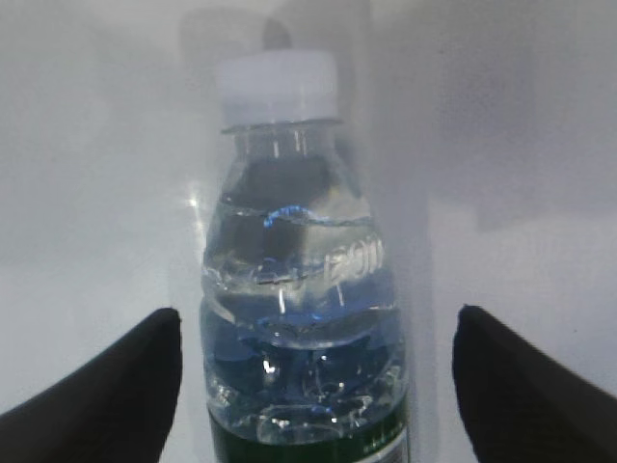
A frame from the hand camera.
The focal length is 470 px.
For pixel (560, 400) versus pixel (308, 446), closer to the camera is pixel (560, 400).
From where the picture was taken, pixel (496, 51) is about 15.1 centimeters away.
Looking through the camera, pixel (212, 201) is about 16.2 centimeters away.
The camera depth at pixel (157, 136) is 15.7 centimeters.
Pixel (199, 210) lies at roughly 16.2 centimeters from the camera.
Judging by eye, pixel (183, 243) is 16.5 centimeters from the camera.
